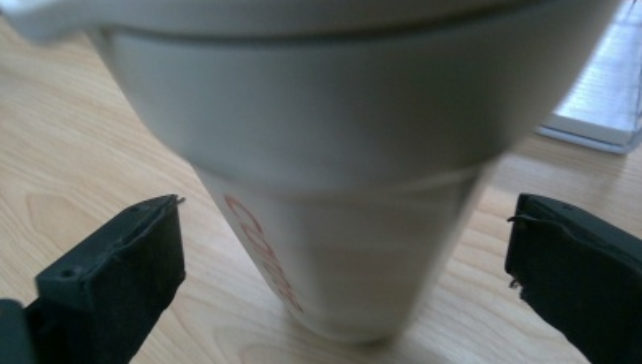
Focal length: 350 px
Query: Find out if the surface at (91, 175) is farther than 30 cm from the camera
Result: No
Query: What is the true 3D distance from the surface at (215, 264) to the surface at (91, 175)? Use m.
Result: 0.122 m
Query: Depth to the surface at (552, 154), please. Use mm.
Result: 197 mm
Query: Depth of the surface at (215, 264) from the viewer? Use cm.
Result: 17.5 cm
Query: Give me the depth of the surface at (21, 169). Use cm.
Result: 24.1 cm
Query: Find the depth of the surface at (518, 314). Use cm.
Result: 14.5 cm
